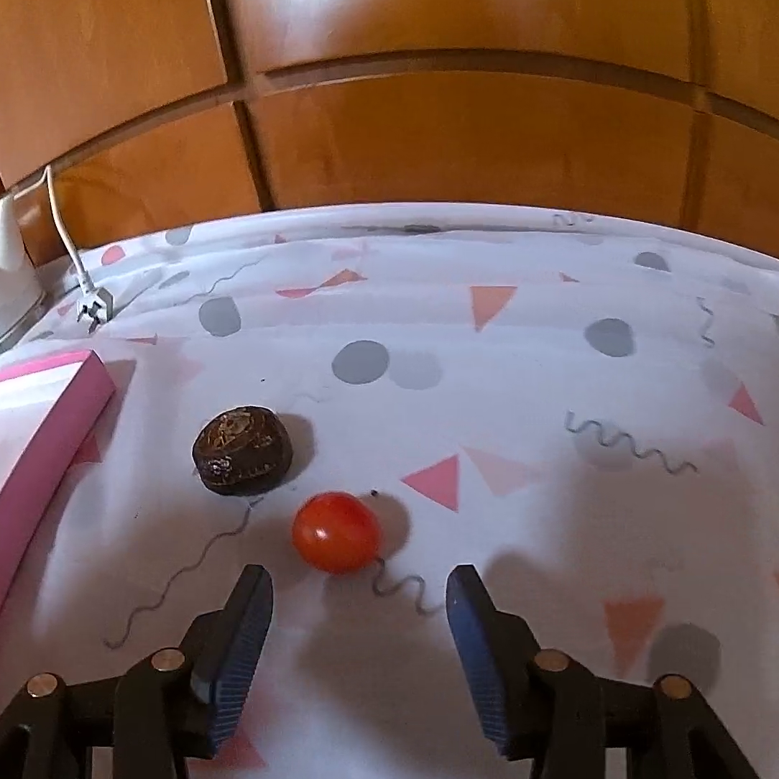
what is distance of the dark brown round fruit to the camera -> 6.8 in
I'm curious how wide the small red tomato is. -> 1.2 in
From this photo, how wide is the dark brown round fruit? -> 1.6 in
